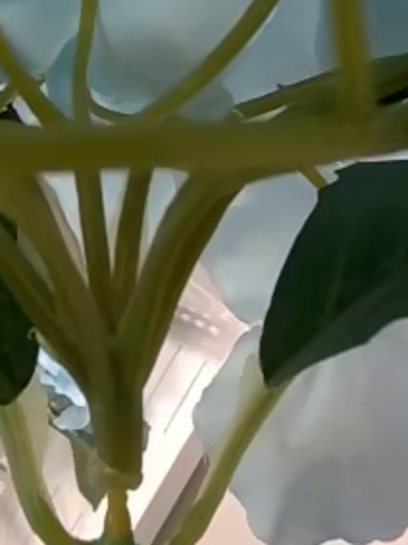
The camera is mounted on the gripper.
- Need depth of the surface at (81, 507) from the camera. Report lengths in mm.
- 701 millimeters
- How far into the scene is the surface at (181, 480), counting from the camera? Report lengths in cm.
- 59.9 centimeters
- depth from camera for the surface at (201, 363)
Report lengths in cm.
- 68.2 centimeters
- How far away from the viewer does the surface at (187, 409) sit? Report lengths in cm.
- 66.3 centimeters
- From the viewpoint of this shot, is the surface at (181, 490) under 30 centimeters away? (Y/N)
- N
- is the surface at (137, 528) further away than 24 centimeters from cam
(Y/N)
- Y
